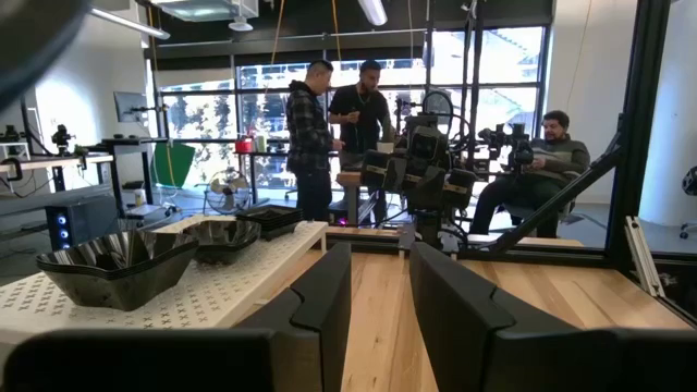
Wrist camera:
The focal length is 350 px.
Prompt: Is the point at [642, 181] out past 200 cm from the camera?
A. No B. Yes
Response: A

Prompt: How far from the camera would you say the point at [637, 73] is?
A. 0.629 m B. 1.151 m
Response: A

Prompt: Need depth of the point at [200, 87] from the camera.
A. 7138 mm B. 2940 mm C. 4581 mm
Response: C

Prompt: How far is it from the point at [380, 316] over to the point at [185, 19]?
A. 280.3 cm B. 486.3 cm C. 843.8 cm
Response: B

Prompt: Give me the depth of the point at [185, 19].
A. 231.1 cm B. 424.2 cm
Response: B

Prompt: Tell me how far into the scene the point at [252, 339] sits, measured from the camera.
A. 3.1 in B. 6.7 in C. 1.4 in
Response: C

